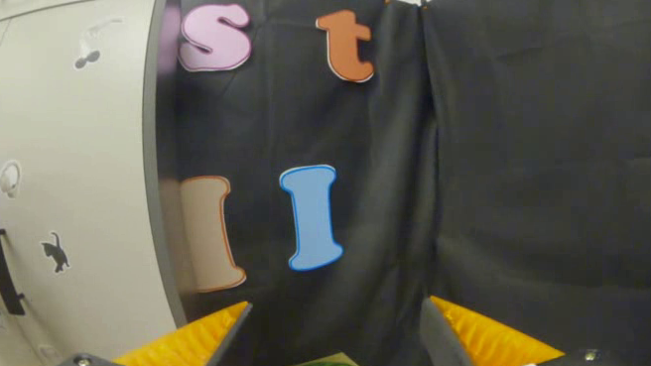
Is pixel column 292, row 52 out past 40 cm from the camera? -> yes
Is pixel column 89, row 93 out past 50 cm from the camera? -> no
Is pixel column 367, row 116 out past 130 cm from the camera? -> no
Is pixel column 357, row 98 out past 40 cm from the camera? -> yes
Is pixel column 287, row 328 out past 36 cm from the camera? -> yes
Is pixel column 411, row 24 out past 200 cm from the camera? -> no
